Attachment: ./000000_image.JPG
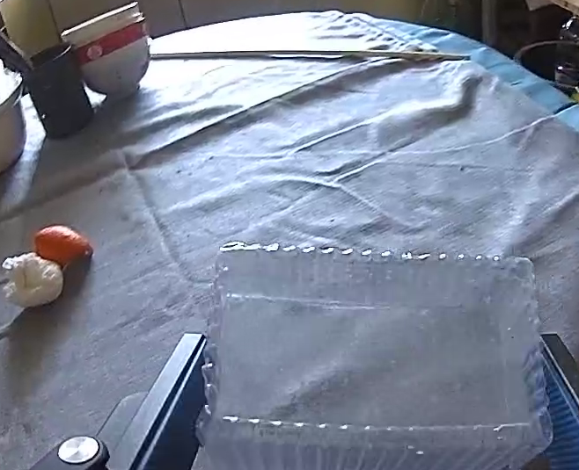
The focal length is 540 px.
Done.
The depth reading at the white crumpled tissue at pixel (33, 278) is 15.8 inches.
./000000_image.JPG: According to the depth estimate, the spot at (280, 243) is 16.7 inches from the camera.
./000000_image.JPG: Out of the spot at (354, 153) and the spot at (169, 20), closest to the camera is the spot at (354, 153).
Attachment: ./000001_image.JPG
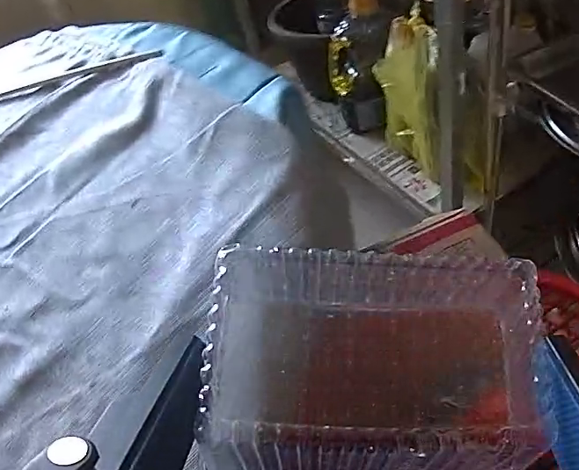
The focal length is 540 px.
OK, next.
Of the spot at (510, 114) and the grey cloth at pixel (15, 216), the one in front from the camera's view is the grey cloth at pixel (15, 216).
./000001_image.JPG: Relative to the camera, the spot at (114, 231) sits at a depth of 14.9 inches.
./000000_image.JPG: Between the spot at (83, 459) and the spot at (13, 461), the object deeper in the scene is the spot at (13, 461).
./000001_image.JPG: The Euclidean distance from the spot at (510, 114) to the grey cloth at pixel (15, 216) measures 23.9 inches.
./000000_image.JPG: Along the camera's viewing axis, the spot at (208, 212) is 18.5 inches out.
